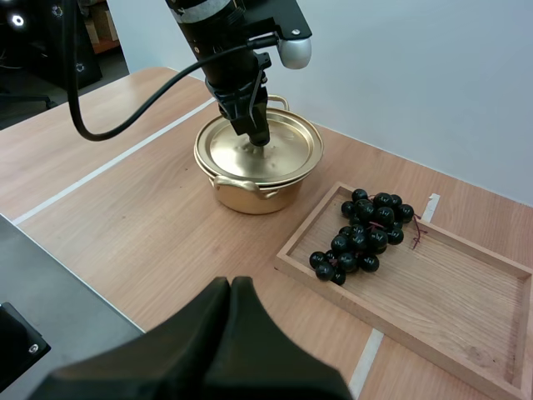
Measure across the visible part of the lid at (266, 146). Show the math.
Real size ≈ 16.8 cm
Edges: (196, 146), (322, 146)
Size in the image = 322 - 196 = 126 px
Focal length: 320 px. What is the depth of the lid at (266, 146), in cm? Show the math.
Distance = focal length × real size / size in the image = 320 × 16.8 / 126 = 42.7 cm
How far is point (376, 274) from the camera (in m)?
0.38
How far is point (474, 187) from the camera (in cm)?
50.0
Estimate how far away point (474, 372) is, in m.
0.29
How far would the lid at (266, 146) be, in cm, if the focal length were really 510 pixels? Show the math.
Distance = focal length × real size / size in the image = 510 × 16.8 / 126 = 68.0 cm
